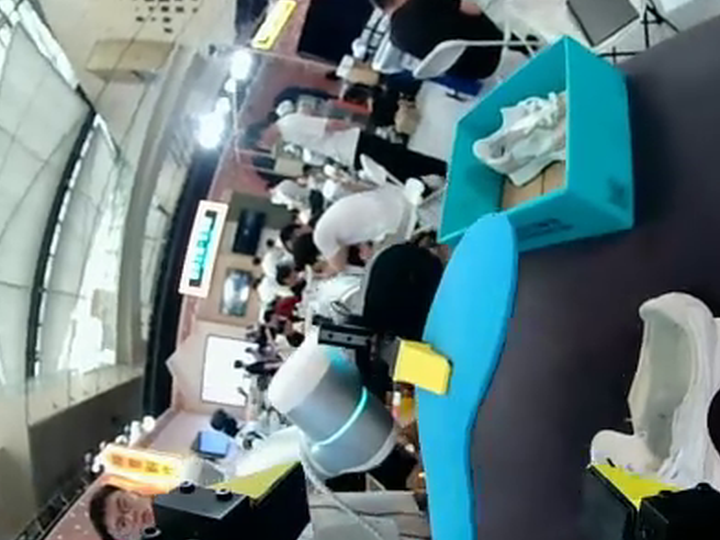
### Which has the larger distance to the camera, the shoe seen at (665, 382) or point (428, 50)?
point (428, 50)

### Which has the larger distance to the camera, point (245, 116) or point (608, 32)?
point (245, 116)

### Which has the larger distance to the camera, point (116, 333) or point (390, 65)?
point (116, 333)

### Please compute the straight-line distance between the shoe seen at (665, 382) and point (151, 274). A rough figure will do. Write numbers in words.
seven hundred seventy-six centimetres

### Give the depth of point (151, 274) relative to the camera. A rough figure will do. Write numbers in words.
six hundred seventy-one centimetres

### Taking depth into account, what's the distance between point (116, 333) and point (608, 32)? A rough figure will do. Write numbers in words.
seven hundred forty-nine centimetres

